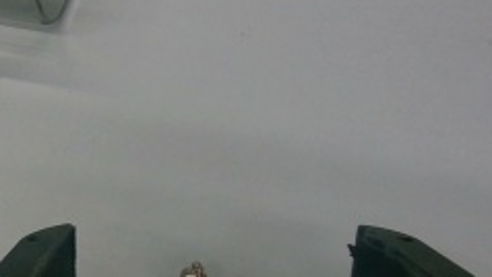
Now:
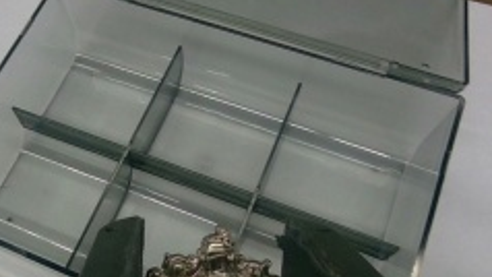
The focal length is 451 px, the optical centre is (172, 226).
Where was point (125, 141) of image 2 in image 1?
out of view
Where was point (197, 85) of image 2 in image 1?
out of view
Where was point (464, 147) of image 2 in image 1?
out of view
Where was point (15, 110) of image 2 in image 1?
out of view
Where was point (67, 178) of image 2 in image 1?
out of view
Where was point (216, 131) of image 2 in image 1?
out of view
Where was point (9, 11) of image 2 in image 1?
out of view
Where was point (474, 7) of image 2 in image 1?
out of view
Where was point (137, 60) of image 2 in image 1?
out of view
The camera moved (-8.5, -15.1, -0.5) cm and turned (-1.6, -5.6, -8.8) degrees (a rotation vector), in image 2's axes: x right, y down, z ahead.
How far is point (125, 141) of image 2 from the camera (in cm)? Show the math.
Same point in image 1: out of view, so can't triangulate
Estimated depth ~ 22.4 cm
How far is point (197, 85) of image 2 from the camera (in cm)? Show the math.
Same point in image 1: out of view, so can't triangulate
Estimated depth ~ 22.9 cm
